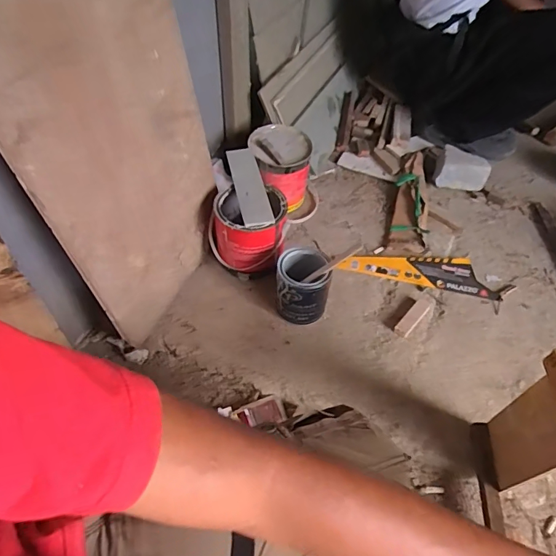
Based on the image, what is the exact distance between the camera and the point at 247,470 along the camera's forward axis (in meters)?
0.290

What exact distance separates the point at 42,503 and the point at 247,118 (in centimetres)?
104.0

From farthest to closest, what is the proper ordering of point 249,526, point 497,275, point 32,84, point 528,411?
point 497,275
point 528,411
point 32,84
point 249,526

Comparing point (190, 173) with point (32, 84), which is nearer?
point (32, 84)

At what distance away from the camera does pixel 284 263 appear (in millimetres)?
888

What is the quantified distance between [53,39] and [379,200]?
840 mm

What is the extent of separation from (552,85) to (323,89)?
0.587 metres

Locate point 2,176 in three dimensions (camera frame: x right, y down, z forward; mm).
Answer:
(-374, -137, 594)

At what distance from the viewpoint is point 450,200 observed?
1.174 meters

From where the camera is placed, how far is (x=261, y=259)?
0.930 metres

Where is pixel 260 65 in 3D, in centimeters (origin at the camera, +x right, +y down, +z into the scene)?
(-4.5, -54.3, 112.0)

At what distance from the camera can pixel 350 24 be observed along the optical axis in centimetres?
140.7

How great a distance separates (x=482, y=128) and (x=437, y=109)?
13.7cm

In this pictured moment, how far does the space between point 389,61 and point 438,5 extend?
0.240 metres

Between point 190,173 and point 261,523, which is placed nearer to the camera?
point 261,523

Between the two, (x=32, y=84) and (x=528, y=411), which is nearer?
(x=32, y=84)

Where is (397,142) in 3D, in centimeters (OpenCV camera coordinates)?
(34.5, -39.2, 126.6)

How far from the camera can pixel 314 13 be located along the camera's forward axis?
128.3cm

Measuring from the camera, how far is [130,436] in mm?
254

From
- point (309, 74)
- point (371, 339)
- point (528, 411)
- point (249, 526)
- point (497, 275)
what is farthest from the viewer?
point (309, 74)

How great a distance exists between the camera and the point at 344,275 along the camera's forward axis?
1004 millimetres

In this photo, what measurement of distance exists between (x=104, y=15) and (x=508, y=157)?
113.9cm

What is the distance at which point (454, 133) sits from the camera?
1.272 meters
